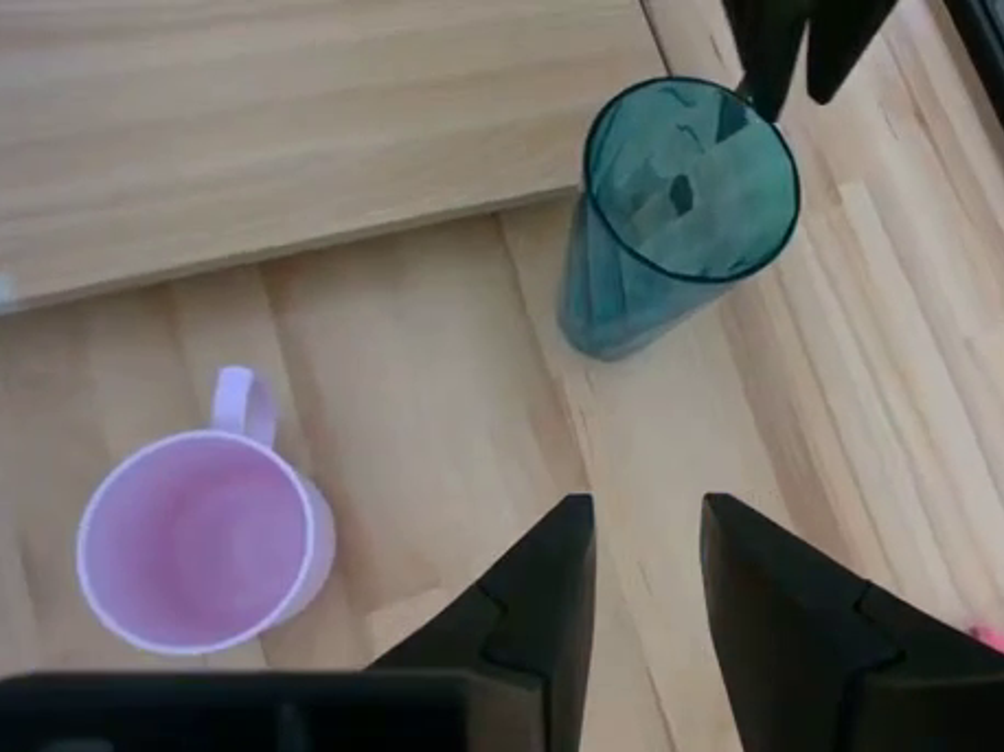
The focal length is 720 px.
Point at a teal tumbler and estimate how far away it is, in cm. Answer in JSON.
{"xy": [691, 185], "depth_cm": 33.2}
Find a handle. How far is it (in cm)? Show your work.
Pixel: (242, 404)
Endpoints: (241, 435), (253, 370)
Apparent size = sqrt((253 - 241)**2 + (435 - 370)**2) = 66 px
Actual size ~ 2.9 cm
Depth = focal length * actual size / apparent size = 720 * 2.9 / 66 = 31.6 cm
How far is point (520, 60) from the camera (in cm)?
40.9
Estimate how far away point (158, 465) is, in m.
0.294
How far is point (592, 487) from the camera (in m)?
0.405
